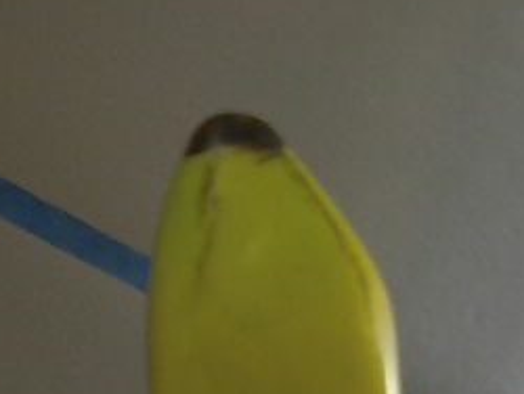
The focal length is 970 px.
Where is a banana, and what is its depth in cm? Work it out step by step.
Pixel: (273, 340)
Edge pixels: (150, 353), (395, 343)
Size in pixels = √((395 − 150)² + (353 − 343)²) = 245 px
True size ≈ 3.3 cm
Depth = focal length × true size ÷ size in pixels = 970 × 3.3 ÷ 245 = 13.1 cm
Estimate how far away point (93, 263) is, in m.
0.280
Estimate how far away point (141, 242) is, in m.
0.288
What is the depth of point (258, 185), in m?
0.137
